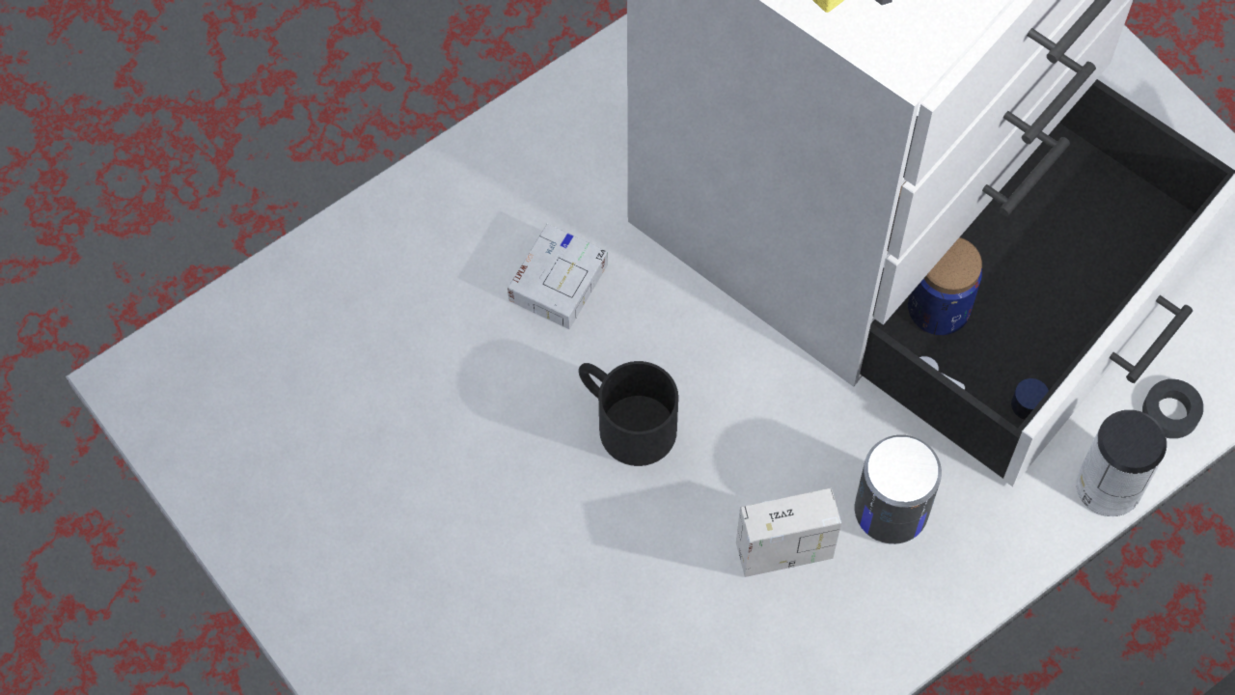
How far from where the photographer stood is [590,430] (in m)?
2.305

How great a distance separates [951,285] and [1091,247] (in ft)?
0.723

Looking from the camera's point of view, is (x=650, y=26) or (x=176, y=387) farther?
(x=176, y=387)

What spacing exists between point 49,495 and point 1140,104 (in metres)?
1.678

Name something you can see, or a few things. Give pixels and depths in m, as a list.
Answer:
- box [787,532]: 2.152 m
- jar [947,291]: 2.247 m

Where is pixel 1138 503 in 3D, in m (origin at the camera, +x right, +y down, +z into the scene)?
(0.516, 0.154, 2.258)

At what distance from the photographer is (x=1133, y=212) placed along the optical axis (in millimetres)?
2398

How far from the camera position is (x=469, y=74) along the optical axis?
3582mm

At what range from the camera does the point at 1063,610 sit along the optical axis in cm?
320.2

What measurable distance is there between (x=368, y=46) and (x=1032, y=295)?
155.4 cm

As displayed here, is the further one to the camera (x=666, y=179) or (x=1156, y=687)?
(x=1156, y=687)

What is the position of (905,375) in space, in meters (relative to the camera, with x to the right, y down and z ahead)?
(0.284, 0.027, 2.249)

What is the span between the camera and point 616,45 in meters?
2.501

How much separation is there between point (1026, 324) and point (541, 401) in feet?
1.653

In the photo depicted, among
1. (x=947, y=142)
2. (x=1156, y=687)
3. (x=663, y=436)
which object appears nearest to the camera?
(x=947, y=142)

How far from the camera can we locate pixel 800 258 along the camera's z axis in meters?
2.184

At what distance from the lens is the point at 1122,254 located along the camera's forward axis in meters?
2.377

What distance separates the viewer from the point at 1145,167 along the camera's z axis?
2395 mm
